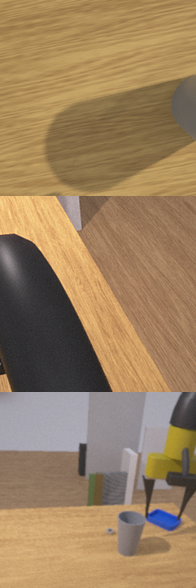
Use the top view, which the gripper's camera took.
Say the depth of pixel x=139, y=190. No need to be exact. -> about 201 millimeters
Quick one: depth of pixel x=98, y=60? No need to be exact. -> about 191 millimeters
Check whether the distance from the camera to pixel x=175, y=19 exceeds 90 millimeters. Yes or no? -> yes
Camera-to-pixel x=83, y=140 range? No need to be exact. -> about 195 millimeters
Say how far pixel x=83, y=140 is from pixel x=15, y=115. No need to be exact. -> about 55 millimeters
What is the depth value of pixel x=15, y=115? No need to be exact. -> about 191 millimeters
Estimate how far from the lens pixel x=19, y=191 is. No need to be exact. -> about 196 millimeters
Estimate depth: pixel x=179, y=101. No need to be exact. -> about 174 millimeters
